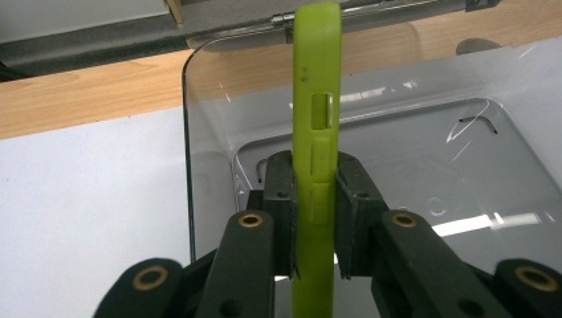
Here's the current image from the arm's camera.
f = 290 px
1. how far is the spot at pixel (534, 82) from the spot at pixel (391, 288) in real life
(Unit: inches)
Approximately 10.9 inches
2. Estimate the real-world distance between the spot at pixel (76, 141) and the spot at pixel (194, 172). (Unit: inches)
Approximately 7.5 inches
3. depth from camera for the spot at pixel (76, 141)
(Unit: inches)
Approximately 9.6 inches
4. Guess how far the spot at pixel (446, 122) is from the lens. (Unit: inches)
Approximately 9.0 inches
